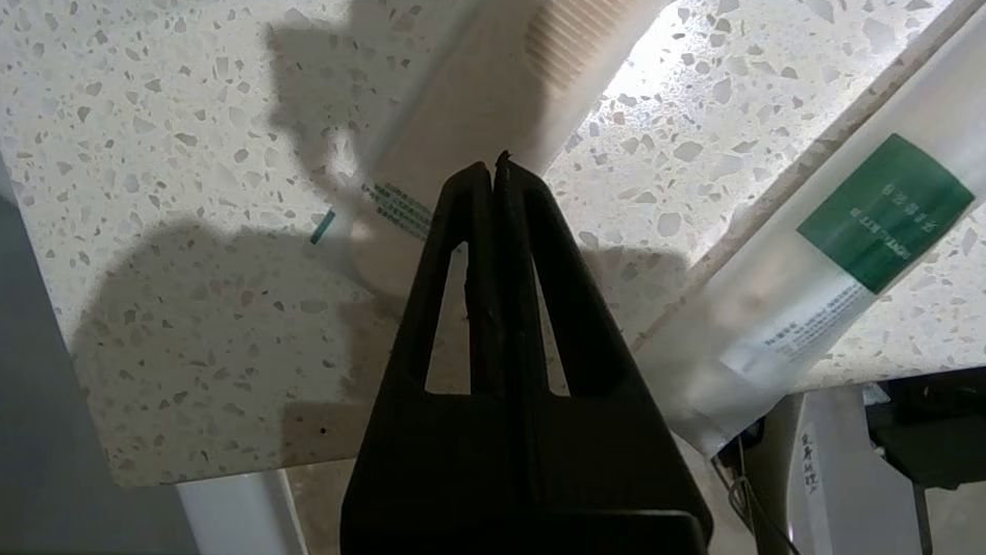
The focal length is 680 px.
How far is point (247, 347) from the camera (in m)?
0.18
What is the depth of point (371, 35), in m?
0.16
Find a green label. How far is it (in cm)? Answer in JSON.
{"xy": [901, 199], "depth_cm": 13.8}
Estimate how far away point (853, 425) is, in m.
0.74
